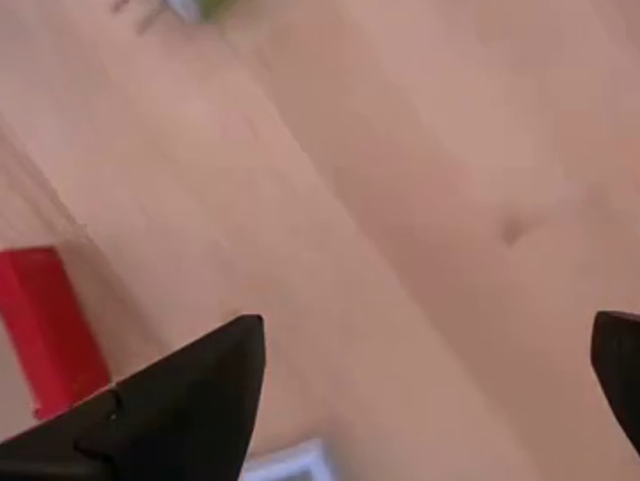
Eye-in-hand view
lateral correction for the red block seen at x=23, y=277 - Left
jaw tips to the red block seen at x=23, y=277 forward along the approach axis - 10 cm
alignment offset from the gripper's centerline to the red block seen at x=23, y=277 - 14 cm to the left, then 3 cm down
